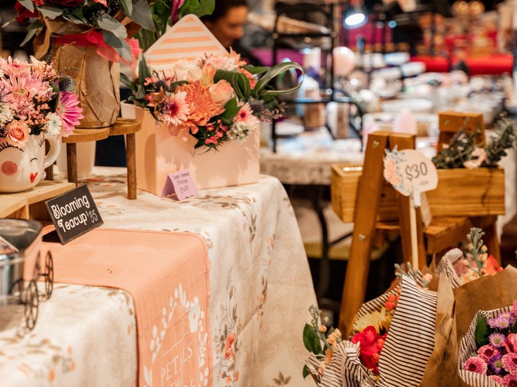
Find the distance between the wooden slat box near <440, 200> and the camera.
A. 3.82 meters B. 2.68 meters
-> B.
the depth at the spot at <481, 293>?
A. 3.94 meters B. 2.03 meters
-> B.
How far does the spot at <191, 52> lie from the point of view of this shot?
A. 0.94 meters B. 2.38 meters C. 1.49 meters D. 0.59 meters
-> B.
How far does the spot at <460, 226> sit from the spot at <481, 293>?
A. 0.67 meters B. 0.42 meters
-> A.
